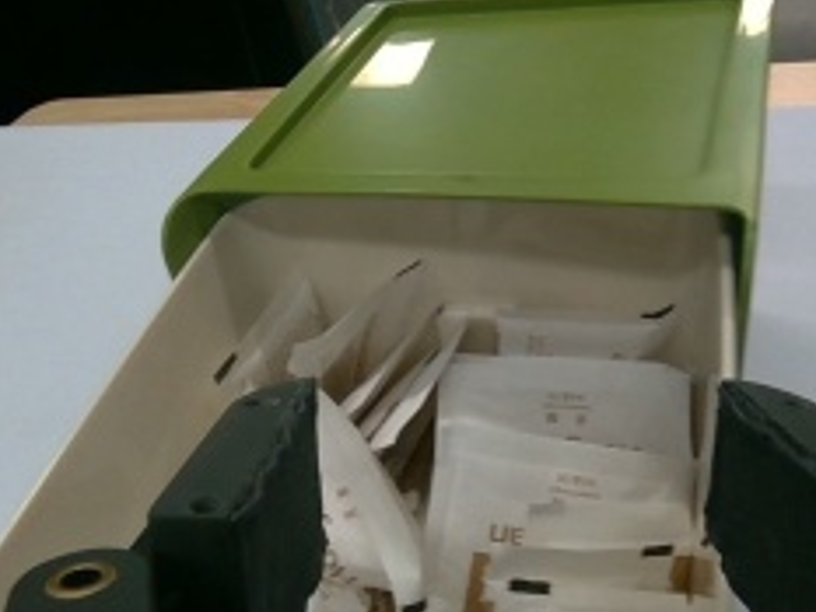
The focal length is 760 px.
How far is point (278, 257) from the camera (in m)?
0.217
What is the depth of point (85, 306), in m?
0.402
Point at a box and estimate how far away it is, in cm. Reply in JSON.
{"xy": [513, 134], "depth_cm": 19.0}
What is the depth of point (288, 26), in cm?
139.2
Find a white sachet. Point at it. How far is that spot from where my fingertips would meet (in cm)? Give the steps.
Where the fingertips would meet: pixel (514, 432), depth ≈ 11.2 cm
White sachet: pixel (597, 400), depth ≈ 20.0 cm
Forward = object depth − fingertip depth = 20.0 − 11.2 = 8.8 cm
Right of the fingertips ≈ 2.9 cm
Down from the fingertips ≈ -0.3 cm
Total distance = √(forward² + right² + down²) = √(8.8² + 2.9² + (-0.3)²) = 9.3 cm
